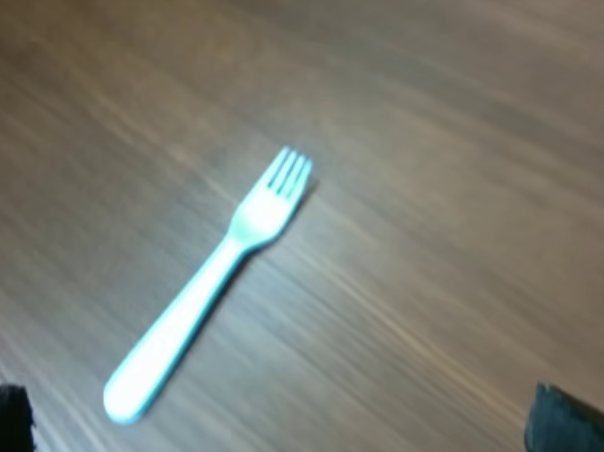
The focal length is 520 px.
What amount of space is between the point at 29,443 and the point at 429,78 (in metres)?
0.264

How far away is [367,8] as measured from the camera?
12.40 inches

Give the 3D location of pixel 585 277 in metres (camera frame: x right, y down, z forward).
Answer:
(0.132, 0.024, 0.245)

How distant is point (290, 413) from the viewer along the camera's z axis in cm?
24.2

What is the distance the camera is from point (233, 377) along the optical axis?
0.251 meters

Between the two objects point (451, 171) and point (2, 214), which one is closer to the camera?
point (451, 171)

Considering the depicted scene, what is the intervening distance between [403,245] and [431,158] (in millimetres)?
51

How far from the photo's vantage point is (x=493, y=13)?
0.988ft

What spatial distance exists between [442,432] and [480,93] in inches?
6.95

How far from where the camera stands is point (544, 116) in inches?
10.85

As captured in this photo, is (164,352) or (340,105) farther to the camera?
(340,105)

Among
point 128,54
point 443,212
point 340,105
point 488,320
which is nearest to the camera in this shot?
point 488,320

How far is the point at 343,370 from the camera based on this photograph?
0.246 metres

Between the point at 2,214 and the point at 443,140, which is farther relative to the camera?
the point at 2,214

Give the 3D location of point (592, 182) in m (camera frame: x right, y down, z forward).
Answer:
(0.143, -0.022, 0.260)

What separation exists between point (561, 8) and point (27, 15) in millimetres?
346

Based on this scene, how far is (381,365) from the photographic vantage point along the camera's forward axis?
24.4cm

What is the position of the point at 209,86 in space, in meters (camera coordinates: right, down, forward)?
(-0.056, -0.085, 0.312)

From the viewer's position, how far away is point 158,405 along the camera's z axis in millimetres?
252

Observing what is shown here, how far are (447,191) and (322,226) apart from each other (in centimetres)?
6.6

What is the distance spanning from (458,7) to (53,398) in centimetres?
31.3

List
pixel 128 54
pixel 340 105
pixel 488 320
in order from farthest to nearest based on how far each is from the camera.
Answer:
pixel 128 54, pixel 340 105, pixel 488 320

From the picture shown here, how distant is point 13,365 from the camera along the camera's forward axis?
0.268 m
